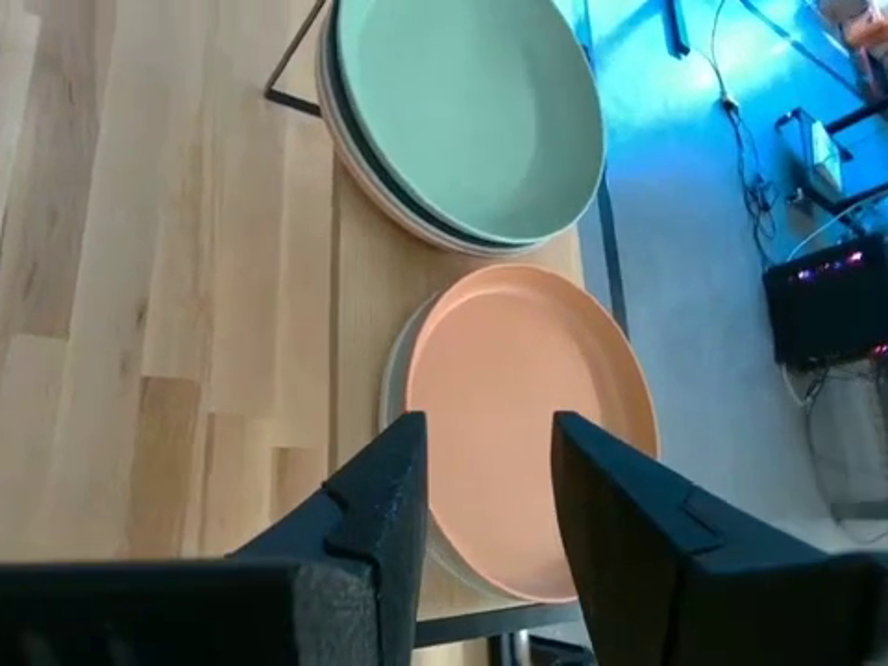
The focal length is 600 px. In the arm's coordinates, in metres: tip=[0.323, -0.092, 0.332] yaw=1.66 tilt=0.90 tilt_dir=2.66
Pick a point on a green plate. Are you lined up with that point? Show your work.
Green plate: at (470, 84)
Spot straight below the gripper: (150, 524)
Error right in the image ≈ 0.114 m
Error up in the image ≈ 0.266 m
Image right, in the arm's axes = (cos(yaw), sin(yaw)) = (cos(1.66), sin(1.66)) = (-0.089, 0.996)
Image up, in the arm's axes = (-sin(yaw), cos(yaw)) = (-0.996, -0.089)
Move = error right * image right + error up * image up = 0.114 * (-0.089, 0.996) + 0.266 * (-0.996, -0.089) = (-0.275, 0.090) m
Target = tip + move = (0.323, -0.092) + (-0.275, 0.090) = (0.048, -0.002) m
Distance to move = sqrt((-0.275)^2 + 0.090^2) = 0.289 m
Lined up (within 0.02 m)? 0.289 >= 0.02, so no
